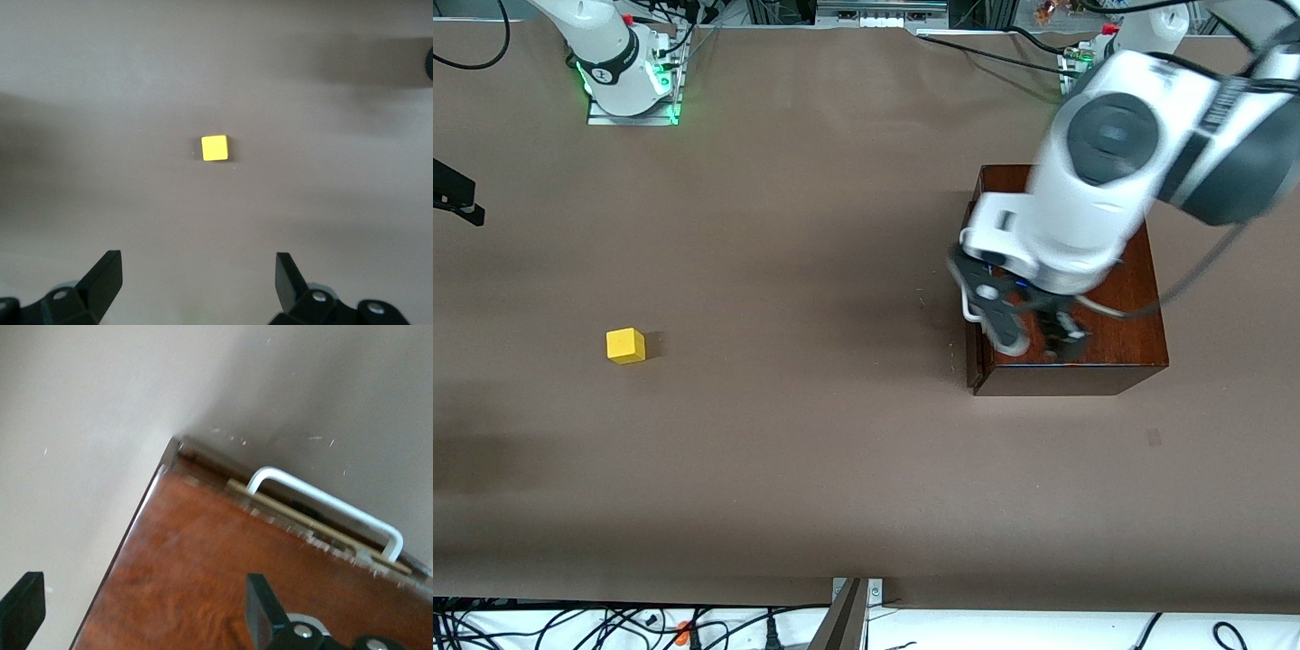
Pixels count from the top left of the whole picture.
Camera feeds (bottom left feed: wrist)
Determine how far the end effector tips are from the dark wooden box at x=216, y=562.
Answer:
approximately 14 centimeters
